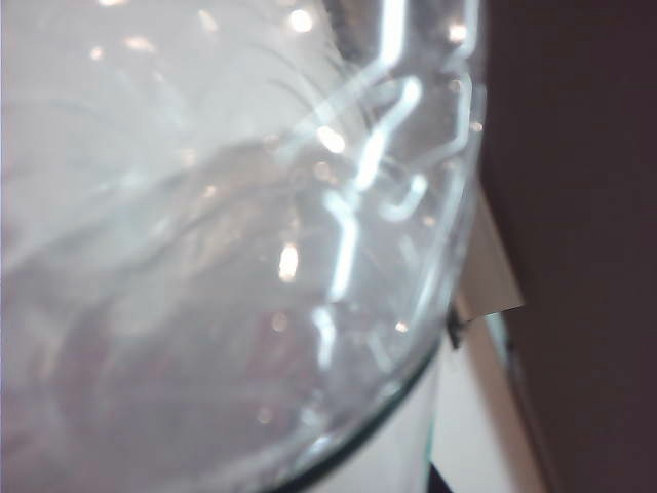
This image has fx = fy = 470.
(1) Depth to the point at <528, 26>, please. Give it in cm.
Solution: 42.6 centimetres
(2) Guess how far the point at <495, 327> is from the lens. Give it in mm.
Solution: 567 millimetres
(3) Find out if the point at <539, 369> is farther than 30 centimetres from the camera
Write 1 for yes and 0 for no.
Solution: 1
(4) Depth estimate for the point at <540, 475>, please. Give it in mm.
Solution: 561 millimetres
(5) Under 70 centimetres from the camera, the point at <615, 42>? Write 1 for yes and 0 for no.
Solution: 1
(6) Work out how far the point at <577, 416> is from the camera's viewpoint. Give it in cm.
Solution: 50.2 centimetres
